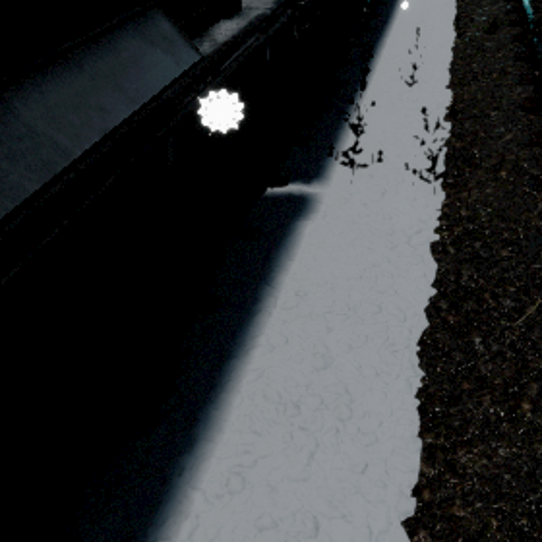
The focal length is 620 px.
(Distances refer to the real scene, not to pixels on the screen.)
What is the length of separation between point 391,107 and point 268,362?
346cm

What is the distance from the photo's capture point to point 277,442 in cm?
275

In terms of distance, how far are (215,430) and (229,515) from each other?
408mm

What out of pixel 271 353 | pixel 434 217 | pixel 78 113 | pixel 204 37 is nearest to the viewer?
pixel 78 113

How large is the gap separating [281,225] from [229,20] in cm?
142

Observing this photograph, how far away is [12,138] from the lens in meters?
1.65

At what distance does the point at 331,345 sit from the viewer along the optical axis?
10.4ft

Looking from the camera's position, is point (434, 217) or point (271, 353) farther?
point (434, 217)

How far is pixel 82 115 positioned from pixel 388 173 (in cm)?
312

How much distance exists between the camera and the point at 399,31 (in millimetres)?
7631

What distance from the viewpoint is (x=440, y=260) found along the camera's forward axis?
12.3 feet

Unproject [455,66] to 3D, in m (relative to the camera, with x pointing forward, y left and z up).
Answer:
(6.62, -2.10, 2.31)

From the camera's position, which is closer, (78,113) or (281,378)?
(78,113)

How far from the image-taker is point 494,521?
237cm

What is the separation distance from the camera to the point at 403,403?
2.92m

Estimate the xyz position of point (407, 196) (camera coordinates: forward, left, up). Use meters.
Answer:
(4.35, -0.99, 0.55)

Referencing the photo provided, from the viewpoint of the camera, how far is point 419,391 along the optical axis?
2.98 meters

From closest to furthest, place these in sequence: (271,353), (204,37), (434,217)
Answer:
(204,37) → (271,353) → (434,217)

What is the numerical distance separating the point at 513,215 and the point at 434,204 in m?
0.57

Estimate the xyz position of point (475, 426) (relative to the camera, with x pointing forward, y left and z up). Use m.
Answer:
(2.72, -0.90, -0.66)

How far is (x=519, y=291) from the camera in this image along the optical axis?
131 inches

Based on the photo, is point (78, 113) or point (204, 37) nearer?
point (78, 113)

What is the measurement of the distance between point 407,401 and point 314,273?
1005mm
